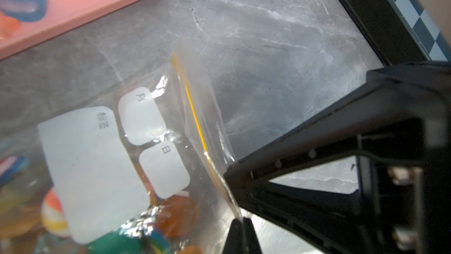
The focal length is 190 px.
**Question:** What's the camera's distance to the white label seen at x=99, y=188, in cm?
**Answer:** That's 8.8 cm.

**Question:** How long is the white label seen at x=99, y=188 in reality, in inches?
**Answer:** I'd guess 2.3 in.

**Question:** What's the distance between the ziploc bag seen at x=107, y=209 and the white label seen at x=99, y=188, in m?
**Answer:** It comes to 0.010 m.

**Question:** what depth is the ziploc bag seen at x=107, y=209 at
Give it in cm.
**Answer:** Roughly 8.6 cm.

